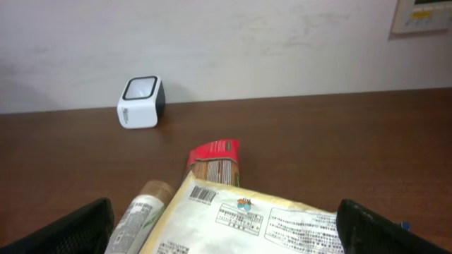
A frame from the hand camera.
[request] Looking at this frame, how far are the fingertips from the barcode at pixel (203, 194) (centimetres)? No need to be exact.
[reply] 15
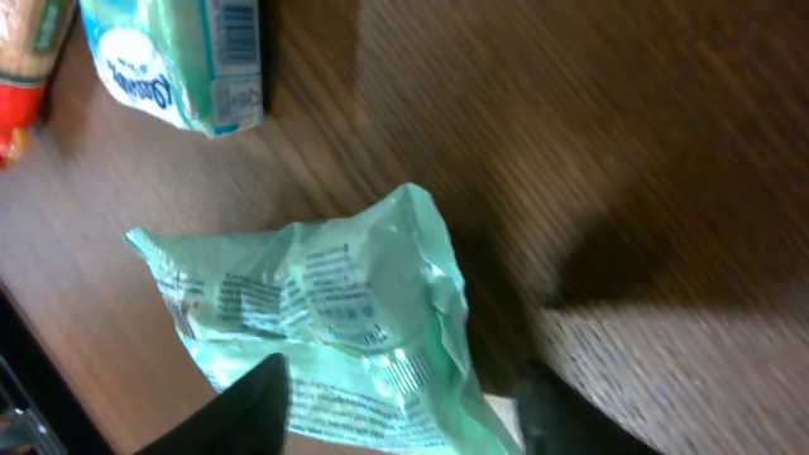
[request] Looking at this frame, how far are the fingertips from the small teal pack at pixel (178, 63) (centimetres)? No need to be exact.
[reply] 10
